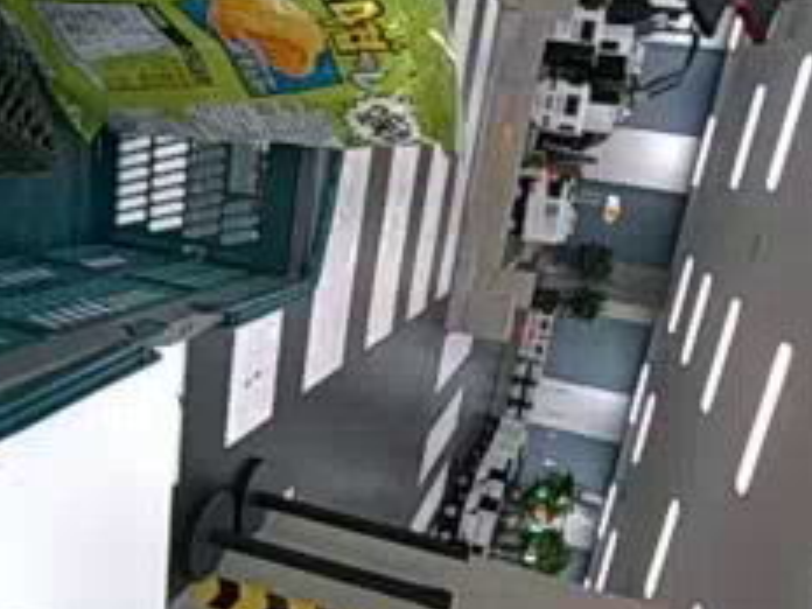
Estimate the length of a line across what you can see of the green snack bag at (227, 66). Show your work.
Actual span ~ 19.9 cm
Endpoints: (43, 66), (453, 66)
Apparent span = 453 - 43 = 410 px
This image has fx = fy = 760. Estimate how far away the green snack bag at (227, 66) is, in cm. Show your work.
Distance from the camera = focal length * actual span / apparent span = 760 * 19.9 / 410 = 36.9 cm
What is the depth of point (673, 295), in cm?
1276.0
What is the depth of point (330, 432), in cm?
396.1
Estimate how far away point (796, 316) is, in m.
5.795
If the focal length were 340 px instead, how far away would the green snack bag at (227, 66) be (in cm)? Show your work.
Distance from the camera = focal length * actual span / apparent span = 340 * 19.9 / 410 = 16.5 cm
